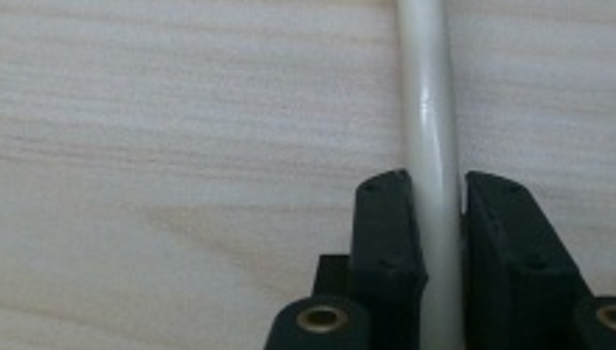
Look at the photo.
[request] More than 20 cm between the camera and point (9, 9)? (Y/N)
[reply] N
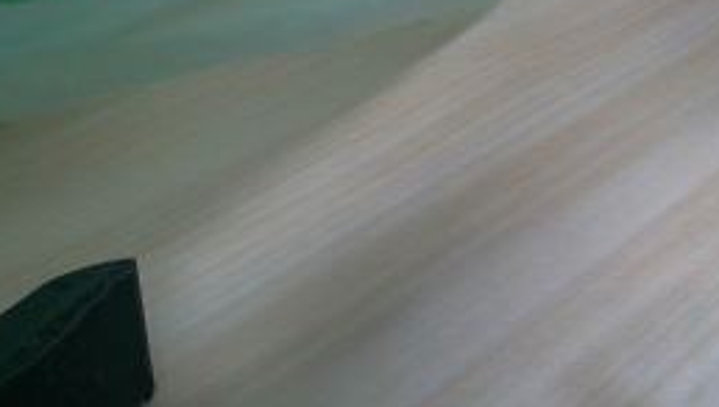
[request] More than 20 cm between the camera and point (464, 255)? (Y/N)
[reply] N
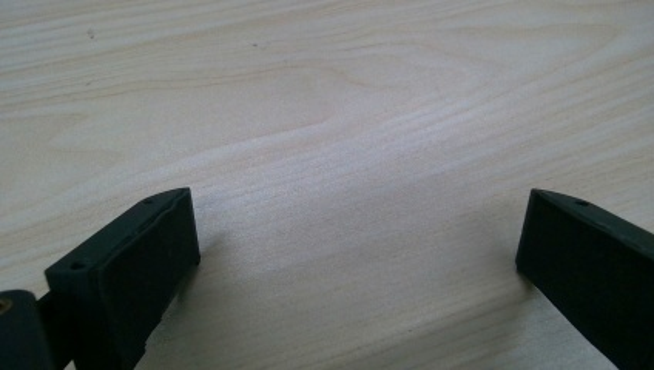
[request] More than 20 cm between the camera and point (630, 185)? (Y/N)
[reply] N
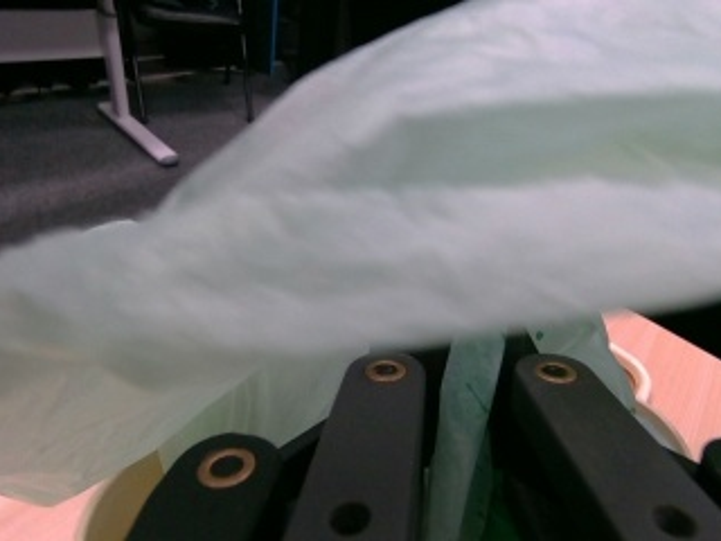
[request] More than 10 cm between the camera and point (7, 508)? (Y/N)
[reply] Y
